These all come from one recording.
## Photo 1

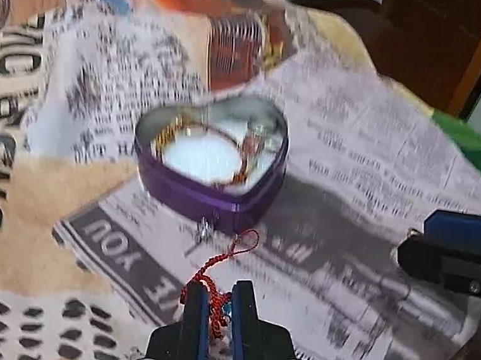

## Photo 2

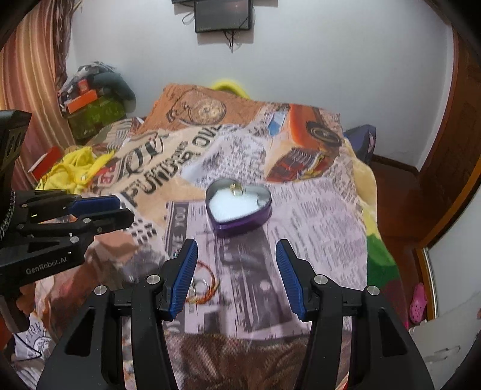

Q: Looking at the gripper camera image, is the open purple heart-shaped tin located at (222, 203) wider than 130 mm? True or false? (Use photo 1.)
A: false
